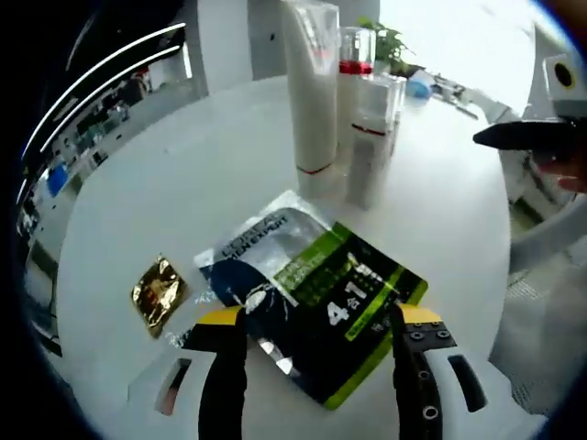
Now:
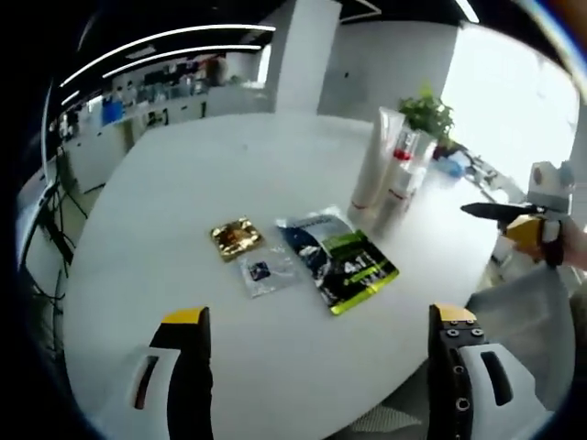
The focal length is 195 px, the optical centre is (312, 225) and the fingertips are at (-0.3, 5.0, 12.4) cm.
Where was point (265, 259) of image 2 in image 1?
[193, 322]
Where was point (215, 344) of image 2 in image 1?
out of view
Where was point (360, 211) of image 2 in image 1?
[317, 176]
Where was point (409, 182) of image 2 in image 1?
[387, 104]
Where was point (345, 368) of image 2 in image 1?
out of view
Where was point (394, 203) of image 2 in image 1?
[371, 144]
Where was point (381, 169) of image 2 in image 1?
[325, 96]
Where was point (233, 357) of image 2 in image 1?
out of view
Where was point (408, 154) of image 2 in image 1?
[366, 64]
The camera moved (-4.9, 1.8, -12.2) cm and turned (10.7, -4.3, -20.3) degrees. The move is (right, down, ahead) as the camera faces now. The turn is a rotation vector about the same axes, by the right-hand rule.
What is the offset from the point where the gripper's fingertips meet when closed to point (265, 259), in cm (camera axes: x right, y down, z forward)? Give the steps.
Same point in image 1: (193, 322)
Lens distortion: too large to triangulate
Estimated depth: about 23.6 cm
Right of the camera: about -5.9 cm
Down from the camera: about 4.3 cm
From the fingertips = (right, down, depth) - fingertips = (-5.9, 4.3, 23.6) - (-0.3, 5.0, 12.4) = (-5.6, -0.7, 11.2) cm
Between the fingers? no
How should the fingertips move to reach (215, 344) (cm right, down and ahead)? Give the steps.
Same point in image 1: out of view, so can't triangulate
Estimated depth: about 14.5 cm
Right of the camera: about -9.3 cm
Down from the camera: about 11.4 cm
From the fingertips = (right, down, depth) - fingertips = (-9.3, 11.4, 14.5) - (-0.3, 5.0, 12.4) = (-9.0, 6.4, 2.1) cm
Between the fingers? no
